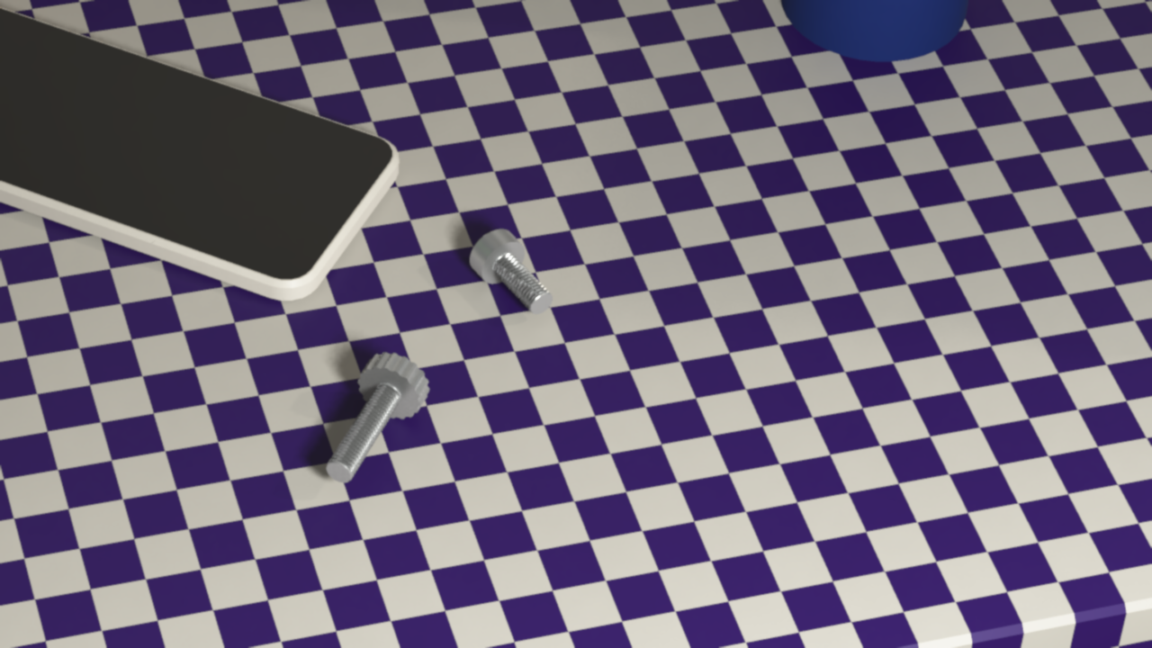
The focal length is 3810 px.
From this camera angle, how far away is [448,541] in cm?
104.4

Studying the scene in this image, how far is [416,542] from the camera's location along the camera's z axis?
1044mm

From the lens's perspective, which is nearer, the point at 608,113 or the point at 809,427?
the point at 809,427

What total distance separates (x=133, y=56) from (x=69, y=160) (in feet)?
0.167

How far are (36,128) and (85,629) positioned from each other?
192 mm

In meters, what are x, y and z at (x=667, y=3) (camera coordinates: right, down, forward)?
(0.029, -0.102, 1.214)

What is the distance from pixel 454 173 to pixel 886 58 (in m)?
0.147

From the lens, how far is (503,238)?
1.110 metres

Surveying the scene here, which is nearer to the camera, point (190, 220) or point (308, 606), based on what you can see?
point (308, 606)

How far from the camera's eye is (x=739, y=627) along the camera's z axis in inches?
40.47

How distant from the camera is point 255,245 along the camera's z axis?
111.2 centimetres

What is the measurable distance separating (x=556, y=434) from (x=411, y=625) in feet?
0.271

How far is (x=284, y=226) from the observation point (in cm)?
111.8

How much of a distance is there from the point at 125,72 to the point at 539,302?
0.158m

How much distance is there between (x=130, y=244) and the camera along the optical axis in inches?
43.97

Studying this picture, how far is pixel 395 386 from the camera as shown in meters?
1.067

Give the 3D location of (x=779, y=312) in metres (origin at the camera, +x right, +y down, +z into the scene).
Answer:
(0.060, -0.003, 1.116)

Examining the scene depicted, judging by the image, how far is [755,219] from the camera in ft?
3.753

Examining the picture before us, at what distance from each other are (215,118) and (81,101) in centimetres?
4.1

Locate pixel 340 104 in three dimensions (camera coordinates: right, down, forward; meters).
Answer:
(-0.072, -0.067, 1.170)

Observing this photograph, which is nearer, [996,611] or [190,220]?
[996,611]
